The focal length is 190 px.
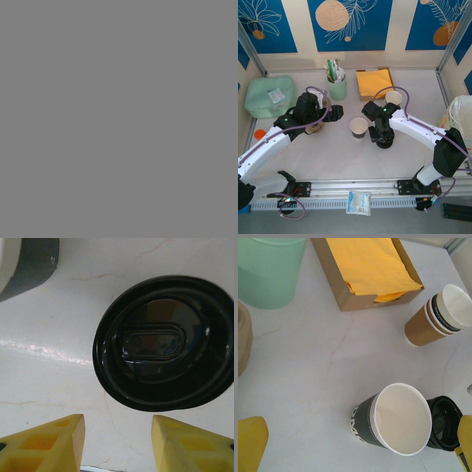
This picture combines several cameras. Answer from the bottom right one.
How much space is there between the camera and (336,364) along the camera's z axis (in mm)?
347

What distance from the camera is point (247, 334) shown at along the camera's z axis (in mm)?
223

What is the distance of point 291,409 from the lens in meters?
0.291

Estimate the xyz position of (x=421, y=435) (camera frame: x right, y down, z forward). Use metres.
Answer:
(0.088, 0.107, 0.252)

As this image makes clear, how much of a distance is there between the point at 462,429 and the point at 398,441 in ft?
0.658

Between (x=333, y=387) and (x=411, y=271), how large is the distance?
0.343m

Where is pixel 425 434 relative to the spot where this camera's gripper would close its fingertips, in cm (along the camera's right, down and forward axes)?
(8.9, 6.9, 15.5)

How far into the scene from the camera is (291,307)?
0.352m

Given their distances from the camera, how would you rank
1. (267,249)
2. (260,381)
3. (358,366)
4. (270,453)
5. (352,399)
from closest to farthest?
1. (267,249)
2. (270,453)
3. (260,381)
4. (352,399)
5. (358,366)

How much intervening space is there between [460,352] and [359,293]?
336 millimetres

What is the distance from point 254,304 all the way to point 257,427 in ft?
0.930

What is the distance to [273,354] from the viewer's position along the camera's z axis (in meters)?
0.309

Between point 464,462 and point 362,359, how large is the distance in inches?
8.88

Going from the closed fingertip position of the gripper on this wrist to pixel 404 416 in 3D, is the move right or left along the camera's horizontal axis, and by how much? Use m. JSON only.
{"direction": "right", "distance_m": 0.072}

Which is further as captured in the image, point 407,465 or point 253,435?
point 407,465

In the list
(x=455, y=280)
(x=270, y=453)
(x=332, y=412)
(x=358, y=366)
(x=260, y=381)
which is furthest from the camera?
(x=455, y=280)

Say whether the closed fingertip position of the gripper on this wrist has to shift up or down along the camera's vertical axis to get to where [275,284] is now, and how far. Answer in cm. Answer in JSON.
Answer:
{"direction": "up", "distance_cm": 13.8}

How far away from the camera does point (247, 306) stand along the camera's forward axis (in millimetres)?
320

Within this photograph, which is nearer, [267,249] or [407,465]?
[267,249]

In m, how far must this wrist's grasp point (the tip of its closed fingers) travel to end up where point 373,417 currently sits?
0.142

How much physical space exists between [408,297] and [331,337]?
222 mm

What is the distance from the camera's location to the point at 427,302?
0.368 m

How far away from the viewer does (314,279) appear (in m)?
0.396

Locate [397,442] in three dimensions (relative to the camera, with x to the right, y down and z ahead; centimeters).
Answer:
(5.9, 12.3, 26.8)

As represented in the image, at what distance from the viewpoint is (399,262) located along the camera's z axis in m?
0.470

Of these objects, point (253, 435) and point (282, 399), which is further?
point (282, 399)

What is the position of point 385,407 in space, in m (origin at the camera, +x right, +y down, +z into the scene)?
(0.052, 0.089, 0.328)
